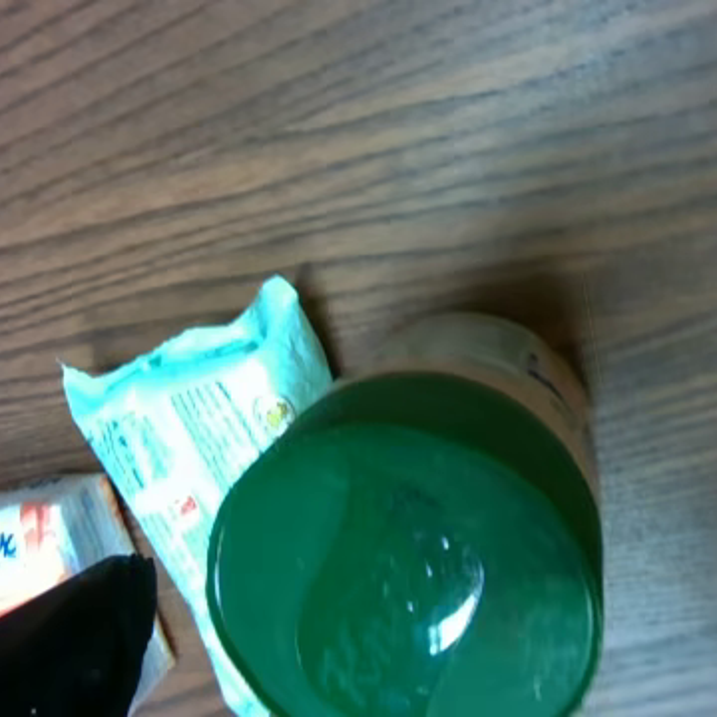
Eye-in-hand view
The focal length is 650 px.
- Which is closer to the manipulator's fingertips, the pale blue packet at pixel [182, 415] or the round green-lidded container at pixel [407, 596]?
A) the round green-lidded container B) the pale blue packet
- A
